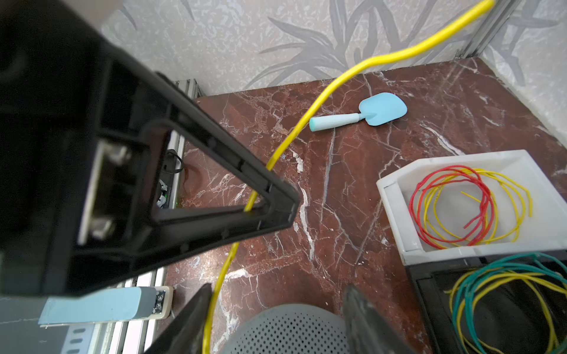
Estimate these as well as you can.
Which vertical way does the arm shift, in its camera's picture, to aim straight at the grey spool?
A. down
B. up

A.

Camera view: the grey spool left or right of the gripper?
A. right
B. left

A.

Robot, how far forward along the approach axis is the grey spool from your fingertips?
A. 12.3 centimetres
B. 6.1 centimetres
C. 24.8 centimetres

B.

